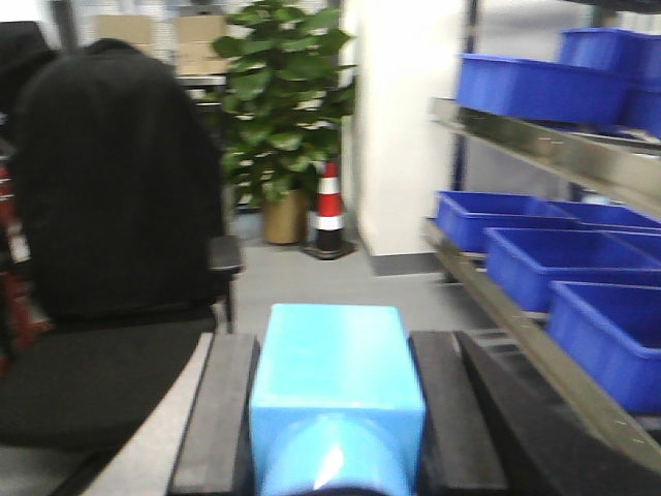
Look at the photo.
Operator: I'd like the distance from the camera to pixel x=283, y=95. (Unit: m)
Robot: 2.494
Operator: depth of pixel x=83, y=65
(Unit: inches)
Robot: 52.9
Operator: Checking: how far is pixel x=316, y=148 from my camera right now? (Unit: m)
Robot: 2.516
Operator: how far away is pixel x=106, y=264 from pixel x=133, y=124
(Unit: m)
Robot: 0.374
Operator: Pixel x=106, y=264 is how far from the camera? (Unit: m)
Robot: 1.361
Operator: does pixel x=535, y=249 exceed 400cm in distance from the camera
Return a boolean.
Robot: false
